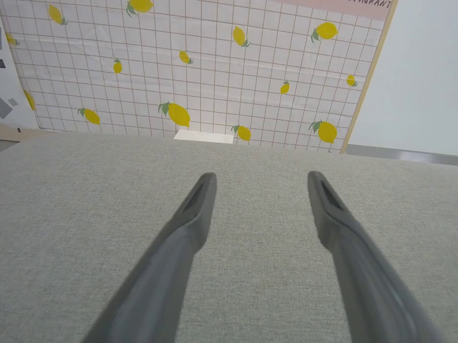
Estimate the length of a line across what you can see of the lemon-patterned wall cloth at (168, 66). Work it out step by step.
True span ≈ 124.7 cm
Opposite edges: (12, 54), (364, 81)
Span in the image = √((364 − 12)² + (81 − 54)²) = 353 px
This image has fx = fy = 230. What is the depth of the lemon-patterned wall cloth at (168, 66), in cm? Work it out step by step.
Depth = focal length × true span ÷ span in the image = 230 × 124.7 ÷ 353 = 81.2 cm
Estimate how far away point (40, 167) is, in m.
0.302
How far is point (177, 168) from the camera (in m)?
0.327
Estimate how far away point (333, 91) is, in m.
0.856
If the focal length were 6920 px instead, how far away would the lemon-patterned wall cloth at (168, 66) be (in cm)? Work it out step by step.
Depth = focal length × true span ÷ span in the image = 6920 × 124.7 ÷ 353 = 2444.5 cm
